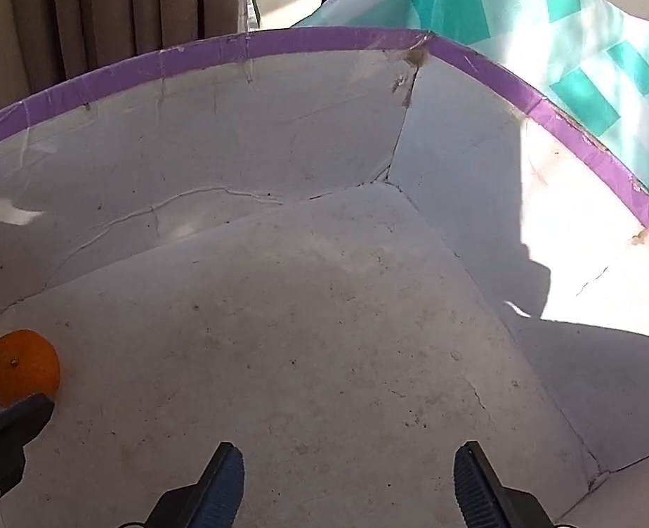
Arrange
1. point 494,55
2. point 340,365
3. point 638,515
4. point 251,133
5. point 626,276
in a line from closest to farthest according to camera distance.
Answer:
point 638,515 < point 626,276 < point 340,365 < point 251,133 < point 494,55

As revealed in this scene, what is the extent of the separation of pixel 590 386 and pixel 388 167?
0.191 m

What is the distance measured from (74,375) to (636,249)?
0.279 m

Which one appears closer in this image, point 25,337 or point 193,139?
point 25,337

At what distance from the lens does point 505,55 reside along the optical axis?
10.45 inches

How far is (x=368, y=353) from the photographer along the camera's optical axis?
0.713ft

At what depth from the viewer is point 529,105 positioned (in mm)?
191

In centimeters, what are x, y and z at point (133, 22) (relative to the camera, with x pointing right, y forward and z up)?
(-30.8, 57.7, 40.5)

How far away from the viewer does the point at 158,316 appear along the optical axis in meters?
0.221

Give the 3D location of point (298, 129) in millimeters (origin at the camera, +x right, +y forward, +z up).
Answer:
(-15, 242, 78)

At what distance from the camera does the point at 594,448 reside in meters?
0.183

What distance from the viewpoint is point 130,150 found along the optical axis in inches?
8.03

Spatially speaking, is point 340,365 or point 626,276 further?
point 340,365

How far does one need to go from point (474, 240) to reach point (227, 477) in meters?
0.201

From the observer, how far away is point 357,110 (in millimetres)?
247

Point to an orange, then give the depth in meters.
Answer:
[23,368], 0.164 meters

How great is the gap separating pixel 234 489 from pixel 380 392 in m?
0.116

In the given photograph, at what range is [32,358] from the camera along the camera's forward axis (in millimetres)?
169
